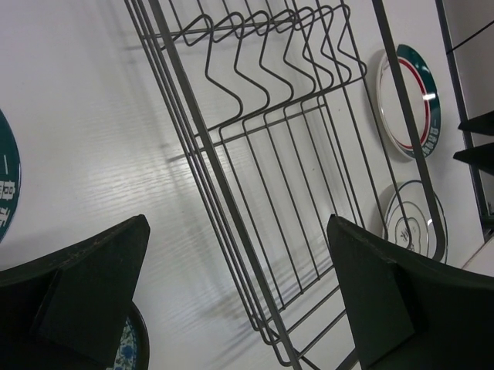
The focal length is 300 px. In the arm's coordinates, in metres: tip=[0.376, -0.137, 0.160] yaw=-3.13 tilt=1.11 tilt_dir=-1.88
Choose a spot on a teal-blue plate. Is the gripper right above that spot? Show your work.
Teal-blue plate: pixel (133, 351)
Spot straight below the gripper: (152, 227)
Error right in the image ≈ -0.013 m
Error up in the image ≈ -0.104 m
Image right, in the arm's axes = (cos(yaw), sin(yaw)) = (cos(-3.13), sin(-3.13)) = (-1.000, -0.012)
Image up, in the arm's axes = (-sin(yaw), cos(yaw)) = (0.012, -1.000)
Move = error right × image right + error up × image up = -0.013 × (-1.000, -0.012) + (-0.104) × (0.012, -1.000) = (0.012, 0.104) m
New position = tip + move = (0.376, -0.137) + (0.012, 0.104) = (0.388, -0.033) m
Length of the move = √(0.012² + 0.104²) = 0.105 m
Lined up (within 0.02 m)? 0.105 ≥ 0.02, so no
